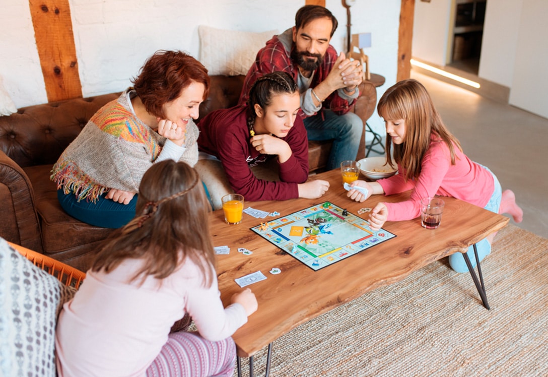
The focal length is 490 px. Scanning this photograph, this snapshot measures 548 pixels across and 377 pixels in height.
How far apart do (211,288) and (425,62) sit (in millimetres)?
5995

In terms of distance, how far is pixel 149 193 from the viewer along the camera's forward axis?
1.25 meters

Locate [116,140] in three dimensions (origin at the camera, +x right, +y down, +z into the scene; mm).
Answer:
(-663, -200, 2059)

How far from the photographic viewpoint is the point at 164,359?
135 cm

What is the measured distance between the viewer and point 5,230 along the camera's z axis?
2.05m

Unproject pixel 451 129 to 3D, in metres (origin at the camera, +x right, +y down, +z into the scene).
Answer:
(1.64, -0.54, 4.55)

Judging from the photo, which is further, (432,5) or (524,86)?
(432,5)

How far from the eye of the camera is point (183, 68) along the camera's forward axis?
6.75 ft

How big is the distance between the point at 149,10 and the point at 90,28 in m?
0.37

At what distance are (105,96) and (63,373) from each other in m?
1.94

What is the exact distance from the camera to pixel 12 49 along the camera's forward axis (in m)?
2.65

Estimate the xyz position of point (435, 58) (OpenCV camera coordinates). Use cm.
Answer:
(209, -167, 631)

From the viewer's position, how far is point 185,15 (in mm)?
3107

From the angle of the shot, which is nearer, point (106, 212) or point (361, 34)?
point (106, 212)

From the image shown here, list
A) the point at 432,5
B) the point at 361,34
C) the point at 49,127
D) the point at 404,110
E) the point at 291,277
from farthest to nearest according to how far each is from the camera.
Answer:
the point at 432,5 → the point at 361,34 → the point at 49,127 → the point at 404,110 → the point at 291,277

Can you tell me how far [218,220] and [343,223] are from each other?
1.67 ft

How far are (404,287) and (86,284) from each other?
5.10 ft

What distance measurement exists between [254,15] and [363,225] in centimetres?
203

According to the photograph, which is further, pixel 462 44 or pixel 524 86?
pixel 462 44

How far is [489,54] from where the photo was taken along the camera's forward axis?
528cm

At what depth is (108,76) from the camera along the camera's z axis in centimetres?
297

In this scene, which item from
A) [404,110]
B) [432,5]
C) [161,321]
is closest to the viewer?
[161,321]

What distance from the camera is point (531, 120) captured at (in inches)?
182
